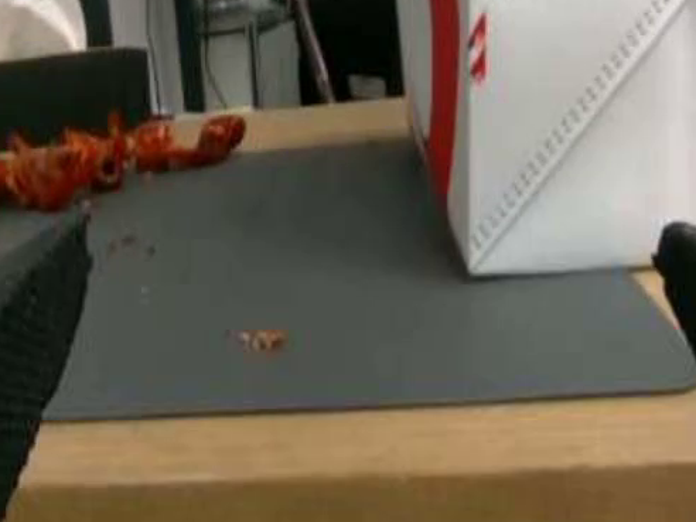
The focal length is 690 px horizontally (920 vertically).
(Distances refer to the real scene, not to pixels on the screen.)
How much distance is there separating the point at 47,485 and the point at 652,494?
175mm

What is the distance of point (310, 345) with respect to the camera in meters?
0.27

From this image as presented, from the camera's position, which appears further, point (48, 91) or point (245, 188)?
point (48, 91)

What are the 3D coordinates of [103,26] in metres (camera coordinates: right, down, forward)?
(-0.362, -0.261, 0.979)

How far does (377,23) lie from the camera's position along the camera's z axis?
8.689 ft

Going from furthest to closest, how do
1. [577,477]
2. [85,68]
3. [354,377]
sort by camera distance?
[85,68] → [354,377] → [577,477]

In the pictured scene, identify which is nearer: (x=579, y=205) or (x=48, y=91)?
(x=579, y=205)

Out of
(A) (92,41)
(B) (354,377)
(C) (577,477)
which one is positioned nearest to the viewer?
(C) (577,477)

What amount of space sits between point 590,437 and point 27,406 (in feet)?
0.53

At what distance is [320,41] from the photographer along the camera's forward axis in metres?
2.79

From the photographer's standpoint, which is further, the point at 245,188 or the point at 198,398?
the point at 245,188

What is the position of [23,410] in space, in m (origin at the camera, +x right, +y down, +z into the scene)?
(-0.046, 0.016, 0.094)

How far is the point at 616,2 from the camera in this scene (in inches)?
11.22

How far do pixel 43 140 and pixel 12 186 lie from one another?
287 millimetres

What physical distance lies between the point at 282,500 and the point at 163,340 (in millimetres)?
109

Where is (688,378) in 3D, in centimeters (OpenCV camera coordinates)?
(10.9, 2.8, 22.5)

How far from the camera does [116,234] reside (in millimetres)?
431

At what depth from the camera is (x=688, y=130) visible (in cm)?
29.6

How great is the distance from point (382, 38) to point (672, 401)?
99.70 inches

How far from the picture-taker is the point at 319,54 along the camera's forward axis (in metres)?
2.64

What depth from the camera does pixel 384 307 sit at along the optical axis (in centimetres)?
29.4

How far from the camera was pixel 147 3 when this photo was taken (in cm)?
122.5

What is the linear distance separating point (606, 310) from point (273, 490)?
0.479 feet
